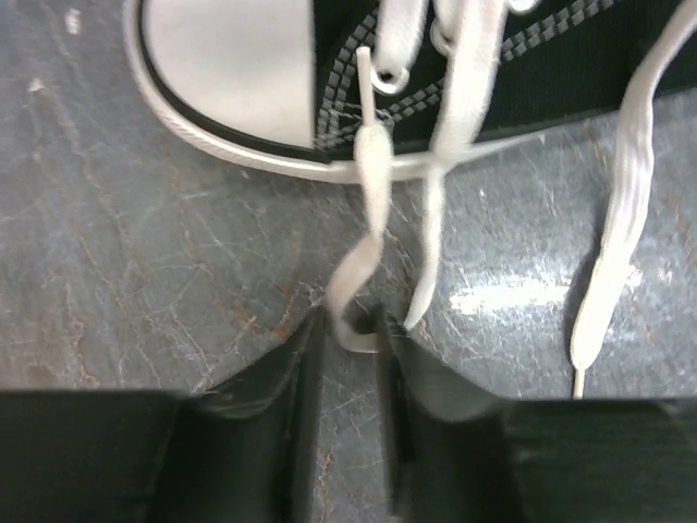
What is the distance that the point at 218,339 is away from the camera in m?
0.162

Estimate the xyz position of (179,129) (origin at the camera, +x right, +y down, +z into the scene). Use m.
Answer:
(-0.049, -0.037, 0.118)

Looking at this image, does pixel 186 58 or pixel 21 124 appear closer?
pixel 186 58

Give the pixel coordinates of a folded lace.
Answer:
(370, 185)

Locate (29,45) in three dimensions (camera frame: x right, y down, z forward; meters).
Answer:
(-0.117, -0.079, 0.153)

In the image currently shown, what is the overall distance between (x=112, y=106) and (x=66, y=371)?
0.349ft

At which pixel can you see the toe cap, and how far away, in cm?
[229,65], 10.7 cm

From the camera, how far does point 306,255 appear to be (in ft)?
0.503

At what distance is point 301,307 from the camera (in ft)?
0.514

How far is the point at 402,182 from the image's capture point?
0.477 ft

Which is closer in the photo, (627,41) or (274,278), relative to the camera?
(627,41)

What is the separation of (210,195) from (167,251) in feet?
0.090

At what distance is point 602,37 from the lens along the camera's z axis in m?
0.098

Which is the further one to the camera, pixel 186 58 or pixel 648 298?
pixel 648 298

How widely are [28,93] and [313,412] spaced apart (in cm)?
15.5

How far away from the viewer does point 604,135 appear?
13.7 cm

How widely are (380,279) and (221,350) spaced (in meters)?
0.067

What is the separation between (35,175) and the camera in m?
0.160

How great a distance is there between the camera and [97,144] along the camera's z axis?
0.511ft
